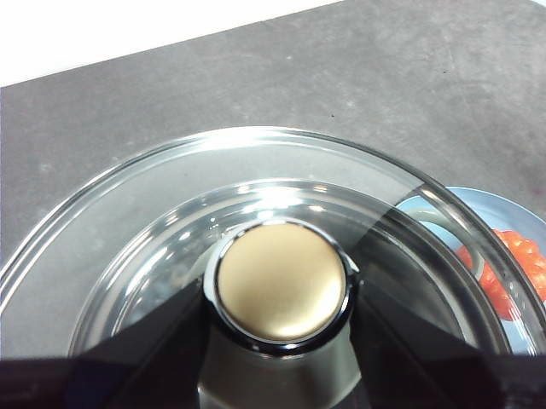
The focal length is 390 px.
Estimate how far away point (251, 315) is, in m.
0.099
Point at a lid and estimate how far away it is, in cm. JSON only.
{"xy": [118, 266], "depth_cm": 16.2}
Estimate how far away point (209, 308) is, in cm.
11.3
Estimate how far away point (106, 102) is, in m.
0.556
